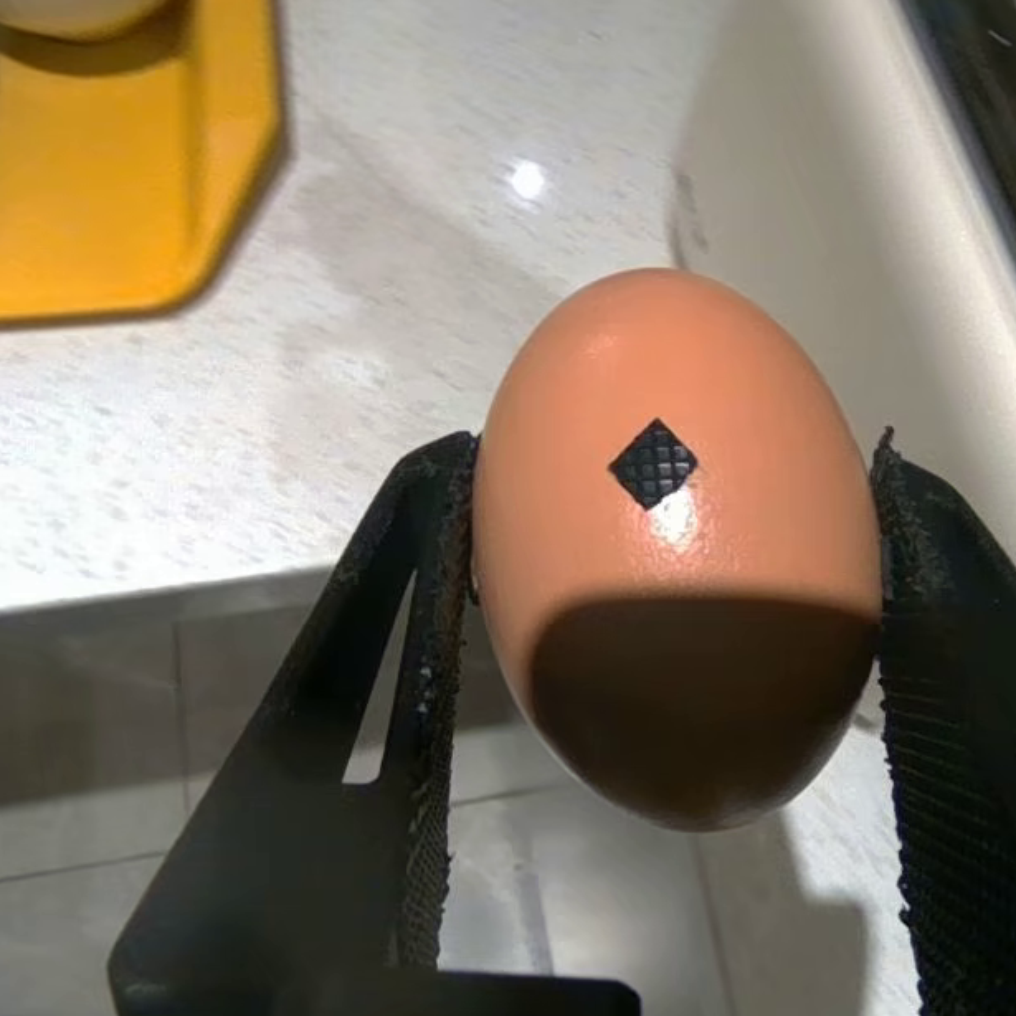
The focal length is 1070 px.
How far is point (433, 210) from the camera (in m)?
0.422
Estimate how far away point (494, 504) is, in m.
0.121
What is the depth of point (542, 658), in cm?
11.7
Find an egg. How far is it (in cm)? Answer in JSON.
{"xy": [671, 504], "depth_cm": 10.8}
